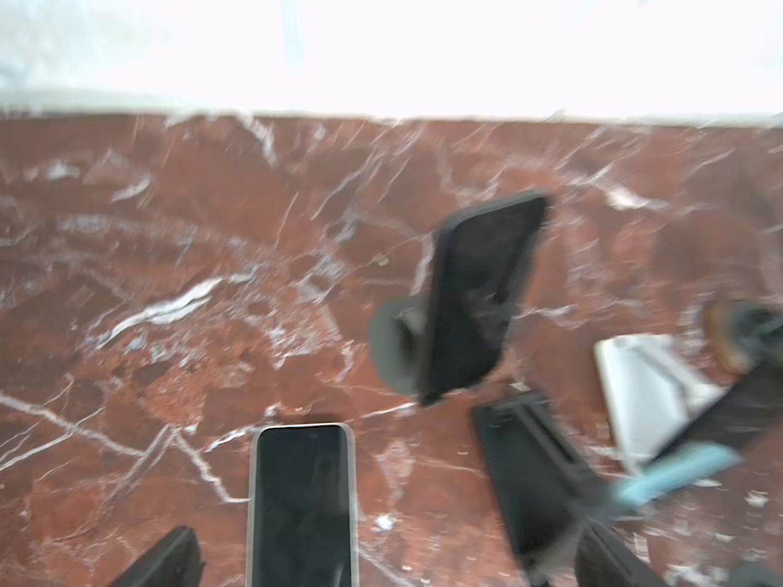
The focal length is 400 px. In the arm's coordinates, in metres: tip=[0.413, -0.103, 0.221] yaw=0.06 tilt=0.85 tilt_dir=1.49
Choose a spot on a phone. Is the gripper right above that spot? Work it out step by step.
Phone: at (302, 586)
Where the gripper would land: (339, 510)
Error right in the picture ≈ -0.024 m
Error up in the picture ≈ -0.043 m
Picture right, in the arm's axes = (cos(yaw), sin(yaw)) = (cos(0.06), sin(0.06)) = (0.998, 0.060)
Picture up, in the arm's axes = (-sin(yaw), cos(yaw)) = (-0.060, 0.998)
Move = error right · picture right + error up · picture up = -0.024 · (0.998, 0.060) + (-0.043) · (-0.060, 0.998) = (-0.021, -0.044) m
Goal = tip + move = (0.413, -0.103) + (-0.021, -0.044) = (0.392, -0.147) m
Length of the move = √((-0.021)² + (-0.044)²) = 0.049 m
Lined up (within 0.02 m)? 0.049 ≥ 0.02, so no
